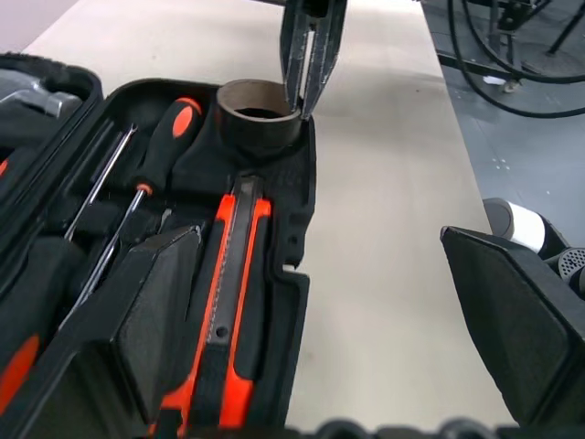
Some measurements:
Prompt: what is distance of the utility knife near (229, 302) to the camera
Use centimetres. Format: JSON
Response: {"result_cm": 16.0}

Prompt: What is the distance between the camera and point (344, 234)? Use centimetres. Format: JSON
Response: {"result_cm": 21.6}

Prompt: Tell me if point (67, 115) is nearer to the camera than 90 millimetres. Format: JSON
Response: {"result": false}

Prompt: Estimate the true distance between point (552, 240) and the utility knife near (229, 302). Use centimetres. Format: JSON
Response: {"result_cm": 37.7}

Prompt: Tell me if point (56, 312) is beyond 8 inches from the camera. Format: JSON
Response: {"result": false}

